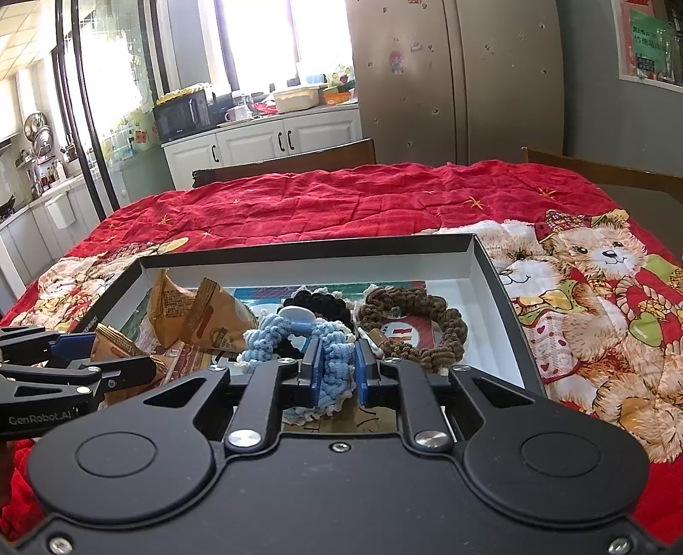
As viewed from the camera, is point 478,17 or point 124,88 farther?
point 124,88

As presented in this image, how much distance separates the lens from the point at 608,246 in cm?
24.4

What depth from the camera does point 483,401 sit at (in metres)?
0.066

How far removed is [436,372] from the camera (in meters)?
0.163

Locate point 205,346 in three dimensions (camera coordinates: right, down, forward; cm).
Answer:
(-9.2, 5.3, 20.1)

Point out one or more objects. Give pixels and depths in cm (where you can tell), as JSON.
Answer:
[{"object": "blue scrunchie", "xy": [333, 354]}, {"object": "brown scrunchie", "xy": [410, 329], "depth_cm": 20.1}, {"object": "black scrunchie", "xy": [316, 305]}]

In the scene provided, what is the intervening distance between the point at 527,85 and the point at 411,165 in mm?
997

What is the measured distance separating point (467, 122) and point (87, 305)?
1332mm

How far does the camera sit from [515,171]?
432mm

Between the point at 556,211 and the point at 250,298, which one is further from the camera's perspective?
the point at 556,211

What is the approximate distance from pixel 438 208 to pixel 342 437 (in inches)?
13.37

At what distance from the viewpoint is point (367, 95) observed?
1.149 metres

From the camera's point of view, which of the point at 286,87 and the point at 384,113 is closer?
the point at 384,113

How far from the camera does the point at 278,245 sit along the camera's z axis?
0.259 m

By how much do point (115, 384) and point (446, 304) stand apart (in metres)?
0.207

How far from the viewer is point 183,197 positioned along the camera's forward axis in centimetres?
53.6

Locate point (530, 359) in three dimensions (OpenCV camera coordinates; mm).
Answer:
(92, 44, 129)

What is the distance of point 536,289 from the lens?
22.0 centimetres
